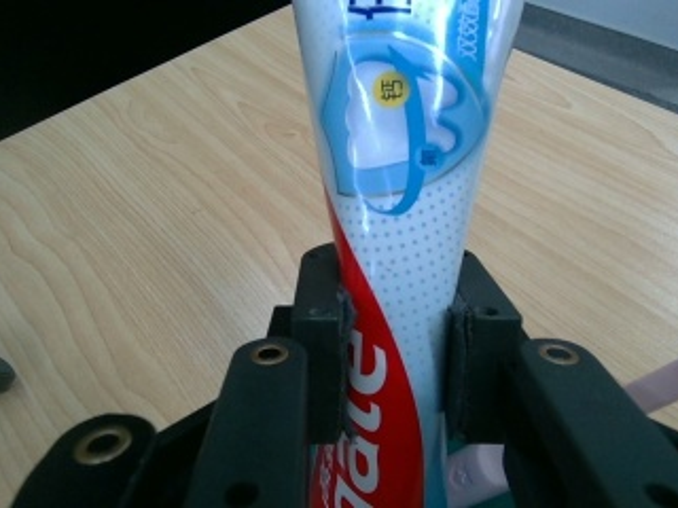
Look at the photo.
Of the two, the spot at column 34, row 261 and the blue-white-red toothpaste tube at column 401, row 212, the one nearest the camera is the blue-white-red toothpaste tube at column 401, row 212.
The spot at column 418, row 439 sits 0.08 meters from the camera.
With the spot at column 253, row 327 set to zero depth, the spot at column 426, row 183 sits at -0.17 meters.
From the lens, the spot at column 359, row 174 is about 0.07 meters away.
